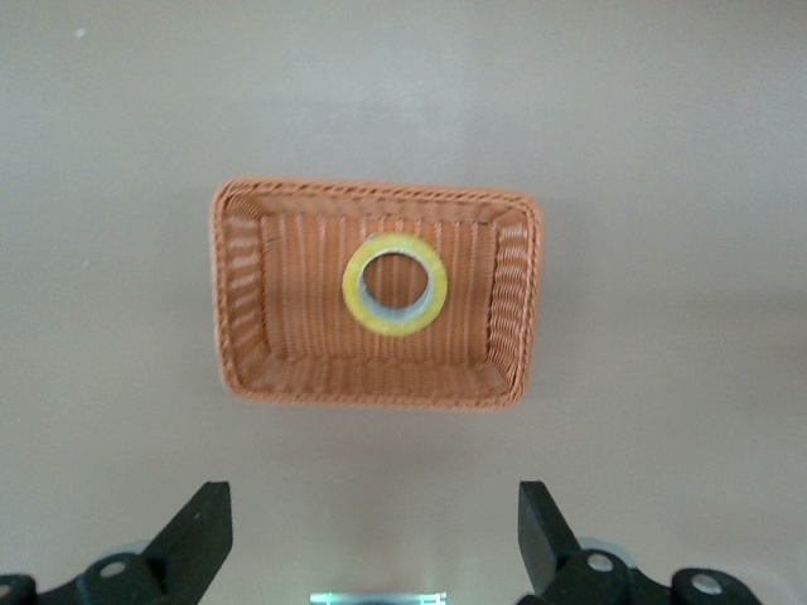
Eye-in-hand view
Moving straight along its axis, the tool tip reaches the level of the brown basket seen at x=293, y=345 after 17 inches.
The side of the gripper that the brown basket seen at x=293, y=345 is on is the left.
